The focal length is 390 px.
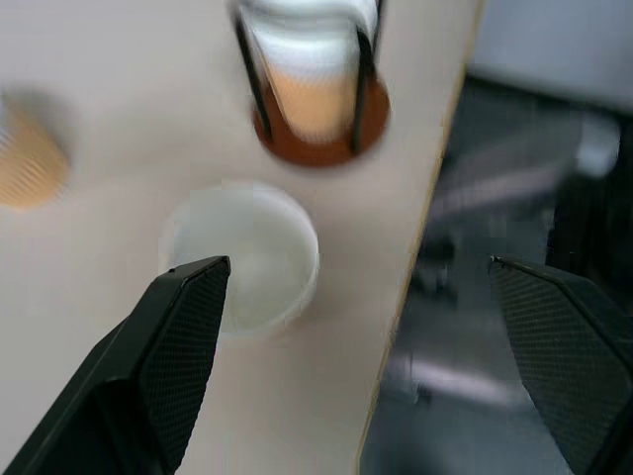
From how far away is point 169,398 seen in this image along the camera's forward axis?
67 mm

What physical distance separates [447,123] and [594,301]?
26.3cm

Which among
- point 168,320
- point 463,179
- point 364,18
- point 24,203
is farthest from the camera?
point 463,179

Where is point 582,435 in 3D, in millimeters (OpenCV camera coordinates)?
(47, 35, 68)

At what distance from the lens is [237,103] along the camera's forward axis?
1.034ft

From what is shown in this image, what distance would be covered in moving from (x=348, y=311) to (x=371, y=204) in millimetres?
80

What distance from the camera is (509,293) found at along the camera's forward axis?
95 millimetres

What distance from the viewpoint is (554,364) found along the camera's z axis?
0.08m

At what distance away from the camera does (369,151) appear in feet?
0.98

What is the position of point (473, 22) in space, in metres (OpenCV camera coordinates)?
(0.136, -0.187, 0.333)

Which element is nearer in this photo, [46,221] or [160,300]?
[160,300]

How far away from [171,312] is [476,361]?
373 mm

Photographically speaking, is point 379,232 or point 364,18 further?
point 379,232

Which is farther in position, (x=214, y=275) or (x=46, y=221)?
(x=46, y=221)

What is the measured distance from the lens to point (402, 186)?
29.2cm

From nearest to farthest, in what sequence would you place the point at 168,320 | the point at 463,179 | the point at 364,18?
the point at 168,320 → the point at 364,18 → the point at 463,179

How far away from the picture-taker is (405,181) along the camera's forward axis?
293 millimetres

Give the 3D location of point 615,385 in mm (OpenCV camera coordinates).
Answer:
(48, 23, 61)

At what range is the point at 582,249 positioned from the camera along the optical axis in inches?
14.48

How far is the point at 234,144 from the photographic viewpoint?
0.30 m

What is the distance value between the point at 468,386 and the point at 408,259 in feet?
0.63

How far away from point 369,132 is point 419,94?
60mm

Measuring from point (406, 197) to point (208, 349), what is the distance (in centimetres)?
22.9
